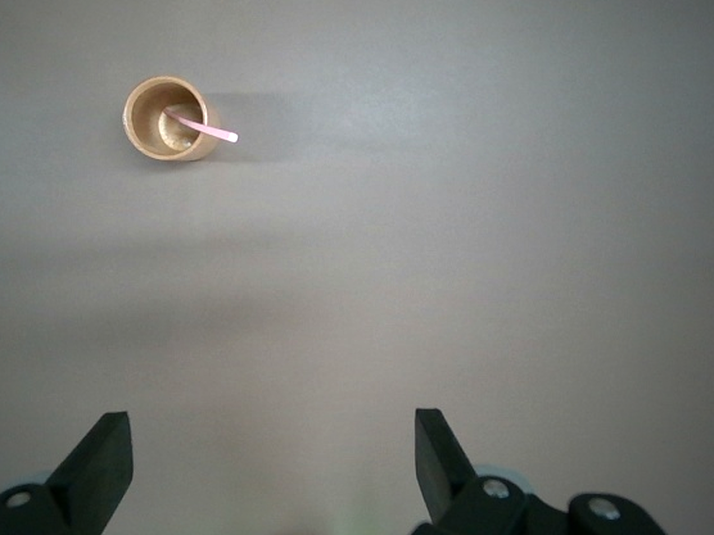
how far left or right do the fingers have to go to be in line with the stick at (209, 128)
87 millimeters to the left, approximately.
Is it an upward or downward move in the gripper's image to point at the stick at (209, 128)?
Up, in the image.
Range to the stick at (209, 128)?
524 millimeters or so.
